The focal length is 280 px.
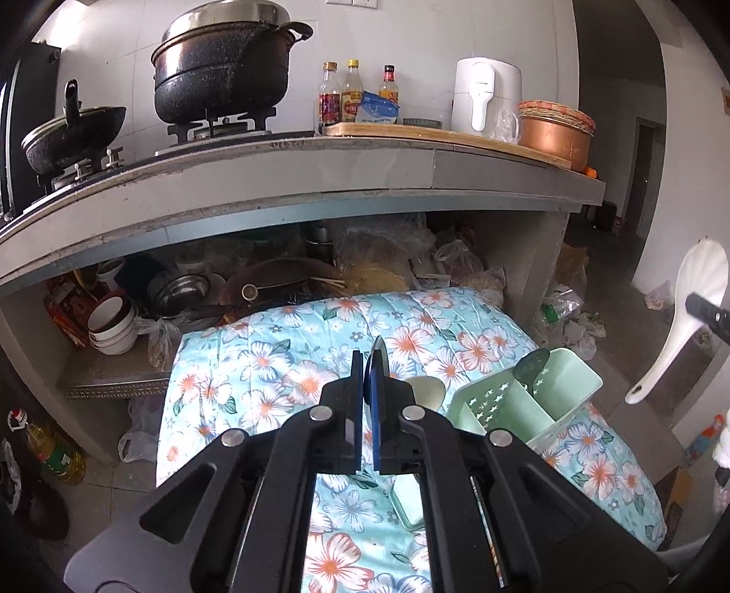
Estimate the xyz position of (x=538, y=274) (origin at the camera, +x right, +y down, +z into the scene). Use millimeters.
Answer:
(472, -42, 668)

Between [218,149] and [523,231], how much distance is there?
69.3cm

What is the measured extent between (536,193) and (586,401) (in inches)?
16.57

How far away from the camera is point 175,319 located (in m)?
0.50

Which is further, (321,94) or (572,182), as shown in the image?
(321,94)

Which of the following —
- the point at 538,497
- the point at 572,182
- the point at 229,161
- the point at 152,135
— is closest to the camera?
the point at 538,497

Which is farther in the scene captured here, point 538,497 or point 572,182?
point 572,182

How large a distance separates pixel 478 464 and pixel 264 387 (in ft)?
1.00

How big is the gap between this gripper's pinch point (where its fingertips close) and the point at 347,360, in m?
0.24

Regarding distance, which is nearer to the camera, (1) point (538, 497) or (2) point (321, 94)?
(1) point (538, 497)

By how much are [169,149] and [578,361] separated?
0.61m

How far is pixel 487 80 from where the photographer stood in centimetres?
57.1

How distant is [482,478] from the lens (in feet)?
0.19

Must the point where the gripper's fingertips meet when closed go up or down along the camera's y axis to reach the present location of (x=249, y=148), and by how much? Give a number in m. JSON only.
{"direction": "up", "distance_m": 0.194}

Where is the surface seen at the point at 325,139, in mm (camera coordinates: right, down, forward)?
(-48, -176, 292)

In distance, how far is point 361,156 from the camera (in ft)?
1.04

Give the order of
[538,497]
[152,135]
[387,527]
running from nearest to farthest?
[538,497] < [387,527] < [152,135]

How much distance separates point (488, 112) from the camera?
0.62 m

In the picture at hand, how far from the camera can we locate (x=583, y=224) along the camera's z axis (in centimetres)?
320.0

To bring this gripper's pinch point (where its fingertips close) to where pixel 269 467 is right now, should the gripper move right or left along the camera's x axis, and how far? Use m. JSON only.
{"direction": "left", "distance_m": 0.023}

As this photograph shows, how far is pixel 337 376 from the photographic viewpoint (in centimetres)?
34.2

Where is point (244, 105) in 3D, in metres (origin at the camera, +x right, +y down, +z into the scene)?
(-0.209, -0.317, 0.370)

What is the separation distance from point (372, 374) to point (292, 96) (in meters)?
0.87

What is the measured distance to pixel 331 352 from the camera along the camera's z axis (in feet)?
1.22

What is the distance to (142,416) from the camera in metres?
0.51

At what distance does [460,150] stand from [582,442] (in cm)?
44.1

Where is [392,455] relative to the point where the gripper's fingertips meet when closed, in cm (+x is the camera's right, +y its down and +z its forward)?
(0.7, 0.9, -6.5)
